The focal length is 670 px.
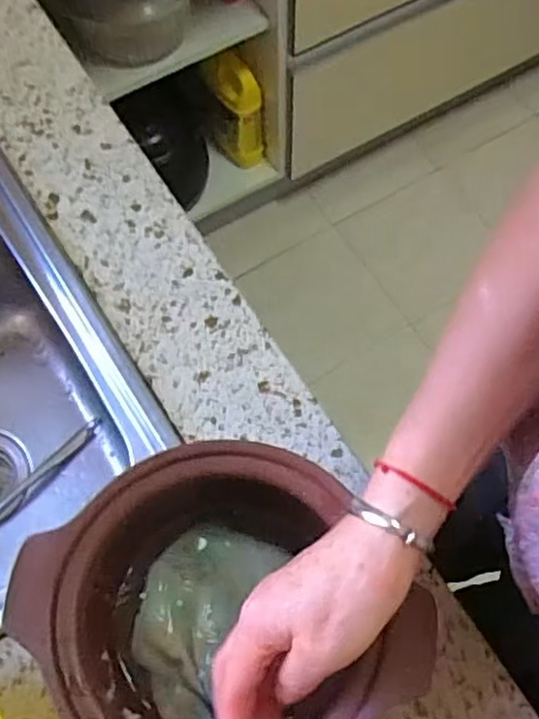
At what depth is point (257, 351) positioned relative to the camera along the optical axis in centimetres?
56.1

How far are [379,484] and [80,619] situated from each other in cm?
19.0

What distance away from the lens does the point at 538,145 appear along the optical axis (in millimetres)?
1635

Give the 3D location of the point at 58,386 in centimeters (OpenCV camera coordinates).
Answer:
(-23.6, 3.3, 76.7)

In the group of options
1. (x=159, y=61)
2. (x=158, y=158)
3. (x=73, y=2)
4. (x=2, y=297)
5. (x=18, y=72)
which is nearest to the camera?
(x=18, y=72)

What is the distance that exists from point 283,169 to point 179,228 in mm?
919

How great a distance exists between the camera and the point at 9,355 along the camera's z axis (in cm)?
79.5

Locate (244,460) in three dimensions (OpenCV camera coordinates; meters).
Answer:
(-0.014, 0.061, 0.391)

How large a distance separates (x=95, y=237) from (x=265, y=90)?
801mm

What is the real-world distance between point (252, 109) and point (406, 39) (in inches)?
12.76

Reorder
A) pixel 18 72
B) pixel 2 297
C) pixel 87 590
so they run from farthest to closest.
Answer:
pixel 2 297 → pixel 18 72 → pixel 87 590

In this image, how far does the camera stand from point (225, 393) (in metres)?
0.548

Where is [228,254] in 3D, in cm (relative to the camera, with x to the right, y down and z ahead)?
(-9.2, -23.4, 157.8)

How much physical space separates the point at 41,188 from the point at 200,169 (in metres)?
0.818

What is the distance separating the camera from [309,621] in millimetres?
287

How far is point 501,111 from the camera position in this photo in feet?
5.245

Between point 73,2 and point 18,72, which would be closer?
point 18,72

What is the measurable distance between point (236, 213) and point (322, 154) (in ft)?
0.735

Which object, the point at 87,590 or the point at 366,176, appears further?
the point at 366,176

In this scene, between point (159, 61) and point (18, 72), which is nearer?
point (18, 72)

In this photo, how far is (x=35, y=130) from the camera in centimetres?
65.4

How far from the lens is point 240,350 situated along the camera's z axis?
1.847 feet

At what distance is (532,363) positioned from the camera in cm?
31.2
